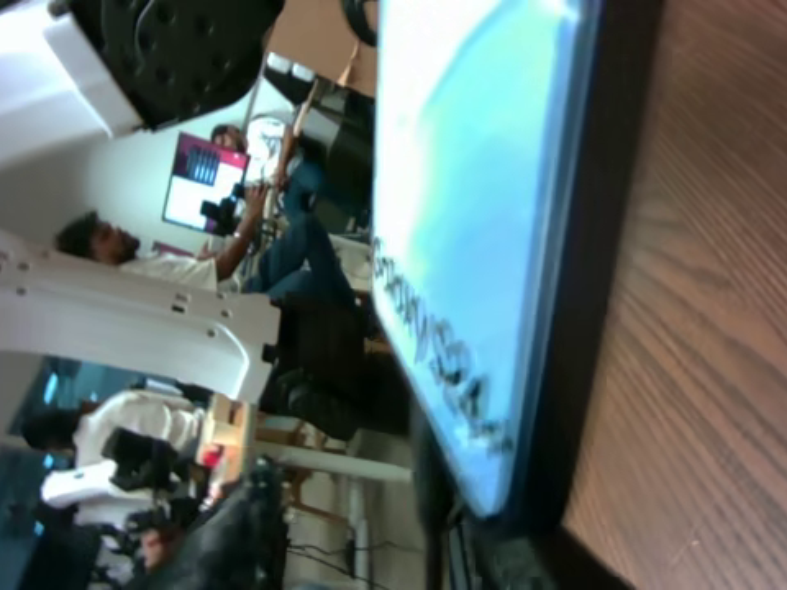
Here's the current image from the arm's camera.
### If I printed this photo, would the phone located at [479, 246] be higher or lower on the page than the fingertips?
The phone located at [479, 246] is higher in the photo.

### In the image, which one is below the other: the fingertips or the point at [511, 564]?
In the image, the point at [511, 564] is below the fingertips.

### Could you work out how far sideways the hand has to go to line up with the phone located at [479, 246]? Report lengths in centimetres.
Taken left-right from the claw, the phone located at [479, 246] is located 1.0 cm to the right.

